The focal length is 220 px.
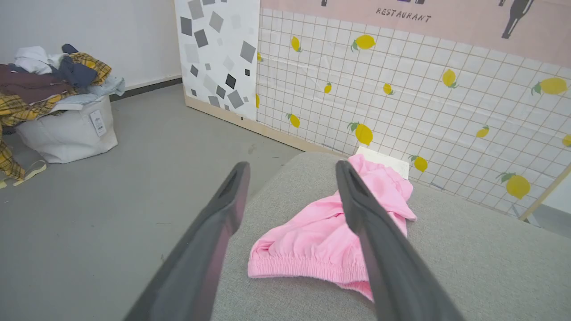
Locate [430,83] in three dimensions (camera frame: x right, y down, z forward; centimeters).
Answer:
(51.6, -24.0, 75.4)

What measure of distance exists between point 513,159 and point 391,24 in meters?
0.639

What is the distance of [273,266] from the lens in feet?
0.829

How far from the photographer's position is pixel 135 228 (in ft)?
2.296

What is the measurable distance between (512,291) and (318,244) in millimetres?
266

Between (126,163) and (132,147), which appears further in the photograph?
(132,147)

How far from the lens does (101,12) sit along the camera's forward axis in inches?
45.95

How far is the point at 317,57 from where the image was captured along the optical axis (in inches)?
35.17

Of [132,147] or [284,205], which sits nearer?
[284,205]

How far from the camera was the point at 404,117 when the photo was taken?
2.760 ft

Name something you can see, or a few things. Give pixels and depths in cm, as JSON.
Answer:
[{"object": "garment", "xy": [321, 231], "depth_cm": 27.1}, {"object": "lemon-print grid wall", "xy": [424, 97], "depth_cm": 77.9}]

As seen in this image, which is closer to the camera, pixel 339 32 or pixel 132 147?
pixel 339 32

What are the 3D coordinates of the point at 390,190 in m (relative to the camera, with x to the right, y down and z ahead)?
(0.165, 0.060, 0.334)

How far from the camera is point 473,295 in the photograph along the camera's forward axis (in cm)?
25.5

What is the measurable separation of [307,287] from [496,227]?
35.6 cm

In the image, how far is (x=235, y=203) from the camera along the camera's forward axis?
0.085 meters

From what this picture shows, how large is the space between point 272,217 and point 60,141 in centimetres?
105.3

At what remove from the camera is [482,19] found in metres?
0.615
